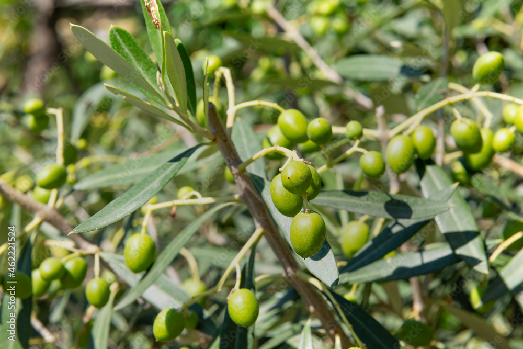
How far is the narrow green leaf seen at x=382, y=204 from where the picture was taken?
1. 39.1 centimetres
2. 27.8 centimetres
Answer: 2
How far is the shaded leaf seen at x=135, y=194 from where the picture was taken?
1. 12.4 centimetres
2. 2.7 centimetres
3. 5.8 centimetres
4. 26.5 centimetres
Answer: 4
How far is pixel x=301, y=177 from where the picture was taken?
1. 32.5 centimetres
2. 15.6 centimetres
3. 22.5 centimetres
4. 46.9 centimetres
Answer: 3
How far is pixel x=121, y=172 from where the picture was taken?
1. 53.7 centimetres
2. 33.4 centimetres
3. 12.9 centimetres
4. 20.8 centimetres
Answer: 2
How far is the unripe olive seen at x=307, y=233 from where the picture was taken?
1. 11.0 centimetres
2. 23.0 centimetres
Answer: 2
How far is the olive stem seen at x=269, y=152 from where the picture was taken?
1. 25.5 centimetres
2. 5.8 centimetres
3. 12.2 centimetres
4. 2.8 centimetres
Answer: 1
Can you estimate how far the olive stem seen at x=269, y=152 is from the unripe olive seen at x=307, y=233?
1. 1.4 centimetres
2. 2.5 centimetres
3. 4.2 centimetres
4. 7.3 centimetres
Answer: 3
